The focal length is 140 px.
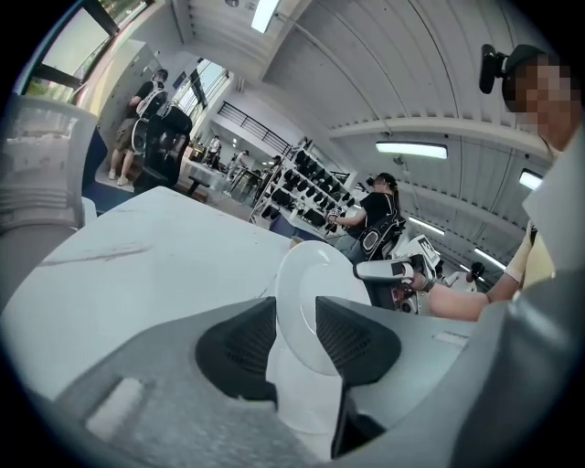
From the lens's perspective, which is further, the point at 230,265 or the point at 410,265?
the point at 230,265

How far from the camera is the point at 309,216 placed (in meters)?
3.116

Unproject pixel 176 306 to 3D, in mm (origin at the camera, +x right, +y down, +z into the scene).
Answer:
(-145, 95, 125)

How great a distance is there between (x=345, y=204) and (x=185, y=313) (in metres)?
3.698

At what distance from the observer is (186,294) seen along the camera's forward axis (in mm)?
148

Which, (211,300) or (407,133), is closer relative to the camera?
(211,300)

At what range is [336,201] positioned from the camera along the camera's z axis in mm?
3227

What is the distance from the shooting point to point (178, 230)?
0.815ft

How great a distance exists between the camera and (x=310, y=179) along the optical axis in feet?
9.250

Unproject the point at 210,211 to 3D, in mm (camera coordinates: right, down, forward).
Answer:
(-297, -64, 441)

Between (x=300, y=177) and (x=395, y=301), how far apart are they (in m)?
2.654

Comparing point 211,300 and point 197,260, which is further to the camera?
point 197,260

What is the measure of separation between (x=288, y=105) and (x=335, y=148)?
1.587m

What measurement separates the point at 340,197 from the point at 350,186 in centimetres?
92.7

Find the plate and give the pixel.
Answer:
(314, 273)

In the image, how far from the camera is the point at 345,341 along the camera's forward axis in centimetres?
6.8

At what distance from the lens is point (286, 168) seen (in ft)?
8.172

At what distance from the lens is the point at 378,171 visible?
3346 mm
